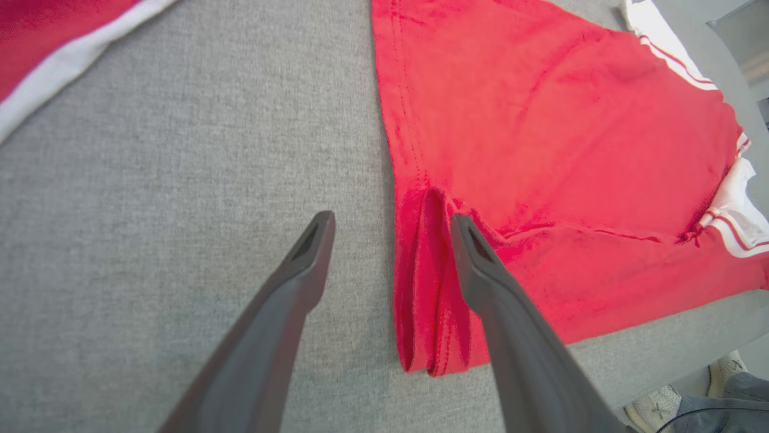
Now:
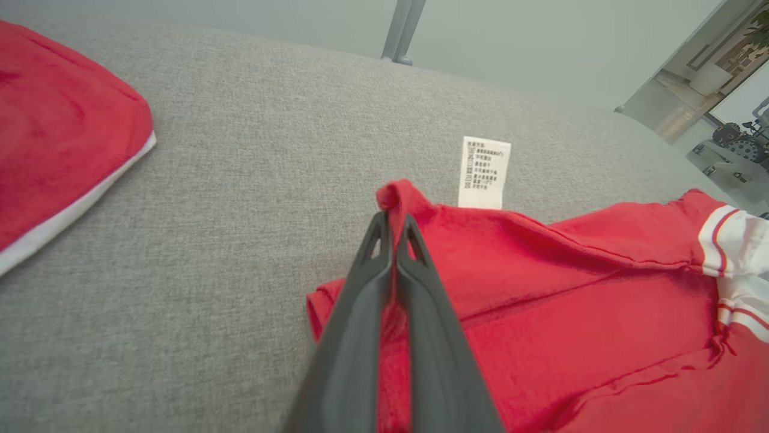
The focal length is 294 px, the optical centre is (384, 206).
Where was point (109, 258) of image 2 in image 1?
[218, 30]
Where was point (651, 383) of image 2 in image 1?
[614, 238]
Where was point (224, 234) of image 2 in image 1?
[306, 32]
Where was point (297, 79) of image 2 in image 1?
out of view
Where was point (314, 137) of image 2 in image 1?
out of view
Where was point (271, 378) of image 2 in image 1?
[340, 146]
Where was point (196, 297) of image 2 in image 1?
[287, 76]
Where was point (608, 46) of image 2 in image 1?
out of view
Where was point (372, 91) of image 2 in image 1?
out of view
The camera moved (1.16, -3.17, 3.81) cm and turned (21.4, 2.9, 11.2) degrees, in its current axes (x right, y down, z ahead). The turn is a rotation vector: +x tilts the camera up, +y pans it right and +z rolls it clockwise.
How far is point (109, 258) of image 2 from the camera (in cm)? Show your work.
In image 1: (218, 30)
Lens distortion: too large to triangulate
Estimated depth ≈ 10.7 cm
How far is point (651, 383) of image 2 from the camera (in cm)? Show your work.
In image 1: (614, 238)
Lens distortion: too large to triangulate
Estimated depth ≈ 14.8 cm
